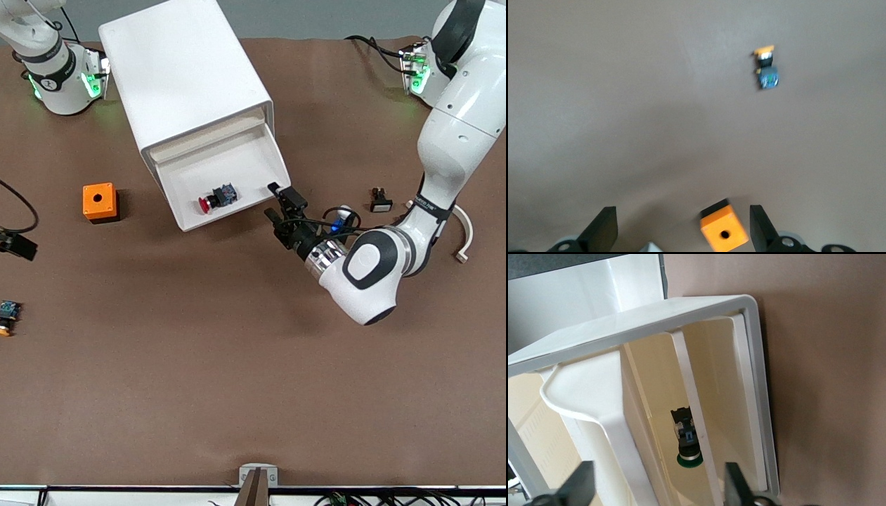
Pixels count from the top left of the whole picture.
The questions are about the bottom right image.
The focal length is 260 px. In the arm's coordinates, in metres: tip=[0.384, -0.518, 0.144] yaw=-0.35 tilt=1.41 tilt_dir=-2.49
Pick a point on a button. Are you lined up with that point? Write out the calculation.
Button: pixel (687, 442)
Going straight down, the gripper lands at: (855, 411)
Gap right in the image ≈ -0.056 m
Gap up in the image ≈ -0.156 m
Image right, in the arm's axes = (cos(yaw), sin(yaw)) = (cos(-0.35), sin(-0.35)) = (0.939, -0.343)
Image up, in the arm's axes = (-sin(yaw), cos(yaw)) = (0.343, 0.939)
Move = gap right × image right + gap up × image up = -0.056 × (0.939, -0.343) + (-0.156) × (0.343, 0.939) = (-0.106, -0.127) m
Target = tip + move = (0.384, -0.518) + (-0.106, -0.127) = (0.278, -0.645) m
Distance to move = √((-0.106)² + (-0.127)²) = 0.165 m
Lined up (within 0.02 m)? 0.165 ≥ 0.02, so no
